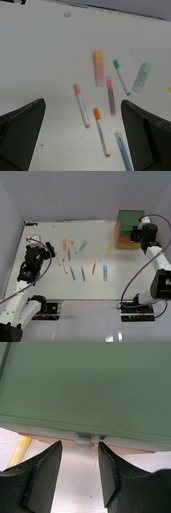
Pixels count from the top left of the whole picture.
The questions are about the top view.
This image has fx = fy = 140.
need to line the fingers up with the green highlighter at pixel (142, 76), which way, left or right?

right

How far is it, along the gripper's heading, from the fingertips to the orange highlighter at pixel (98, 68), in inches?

9.1 inches

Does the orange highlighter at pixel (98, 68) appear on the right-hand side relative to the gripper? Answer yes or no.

yes

